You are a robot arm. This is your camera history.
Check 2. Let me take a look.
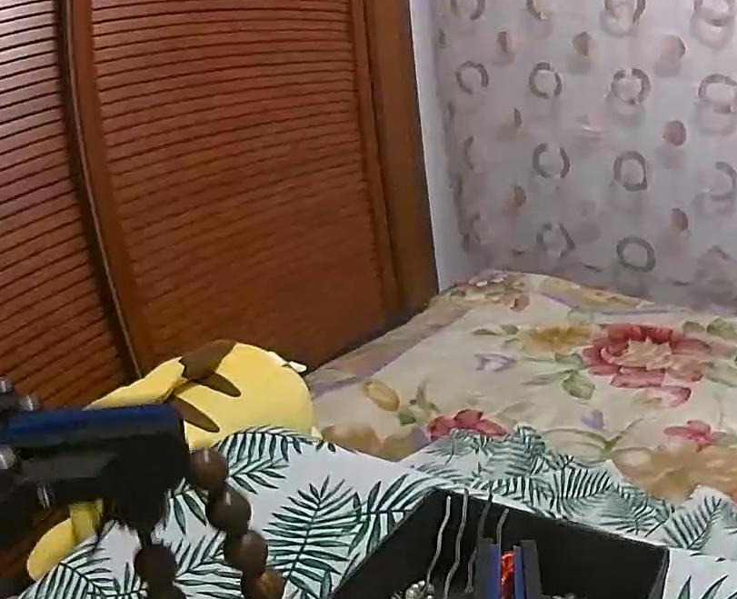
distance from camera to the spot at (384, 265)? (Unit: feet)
4.8 ft

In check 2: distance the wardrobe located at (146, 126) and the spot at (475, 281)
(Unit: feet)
3.1 ft

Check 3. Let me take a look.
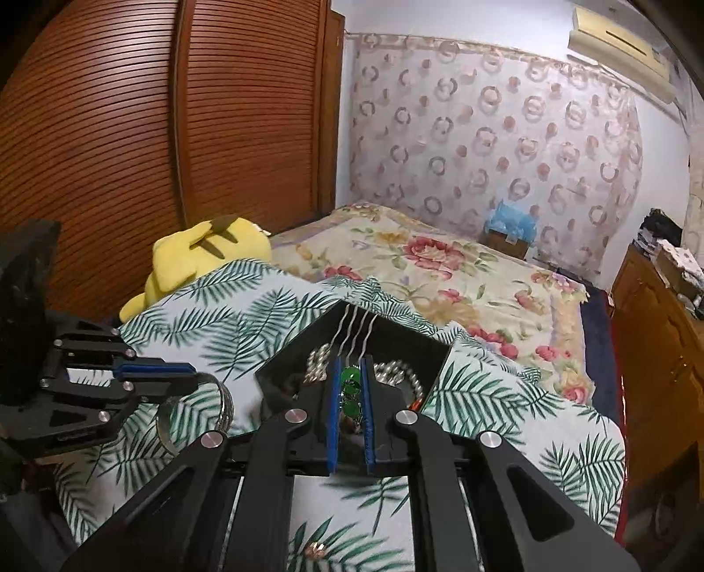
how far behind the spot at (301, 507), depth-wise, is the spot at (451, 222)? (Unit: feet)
5.8 ft

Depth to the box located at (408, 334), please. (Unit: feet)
0.8 ft

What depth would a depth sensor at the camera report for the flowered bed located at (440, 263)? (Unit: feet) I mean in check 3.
3.5 ft

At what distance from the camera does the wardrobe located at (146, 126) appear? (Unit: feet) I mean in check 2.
3.0 ft

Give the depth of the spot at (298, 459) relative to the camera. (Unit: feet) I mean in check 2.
1.4 ft

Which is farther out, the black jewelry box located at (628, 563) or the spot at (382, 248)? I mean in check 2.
The spot at (382, 248)

